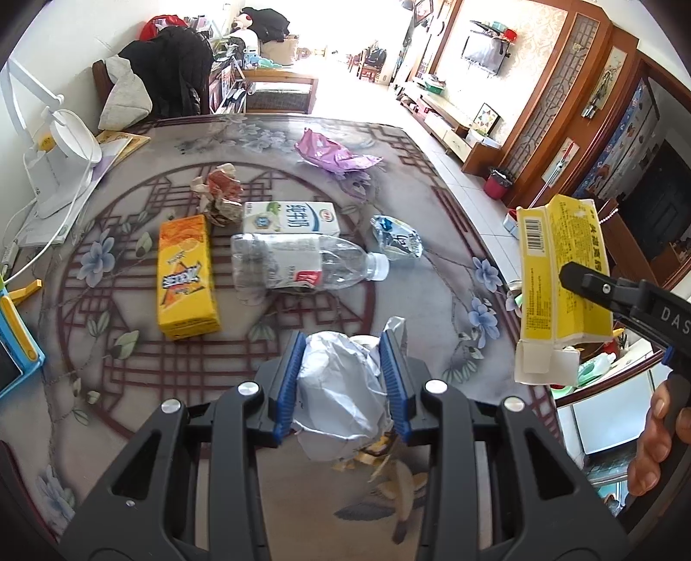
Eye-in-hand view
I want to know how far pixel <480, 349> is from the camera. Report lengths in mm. Approximately 292 millimetres
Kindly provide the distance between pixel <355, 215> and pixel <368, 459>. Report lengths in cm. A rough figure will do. Approximately 31 centimetres
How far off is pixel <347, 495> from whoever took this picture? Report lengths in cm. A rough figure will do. Approximately 17 centimetres
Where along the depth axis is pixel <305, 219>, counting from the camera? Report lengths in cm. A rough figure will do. Approximately 30 centimetres
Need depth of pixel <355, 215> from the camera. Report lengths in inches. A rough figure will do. Approximately 15 inches
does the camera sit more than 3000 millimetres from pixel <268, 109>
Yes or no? No
